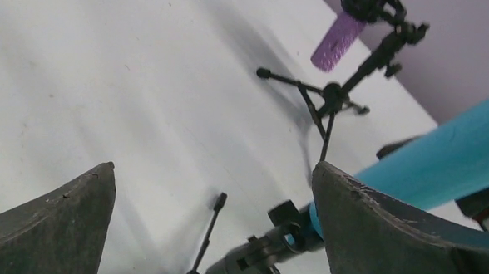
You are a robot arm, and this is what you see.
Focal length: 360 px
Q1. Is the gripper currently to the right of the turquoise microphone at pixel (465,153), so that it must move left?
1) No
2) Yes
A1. 1

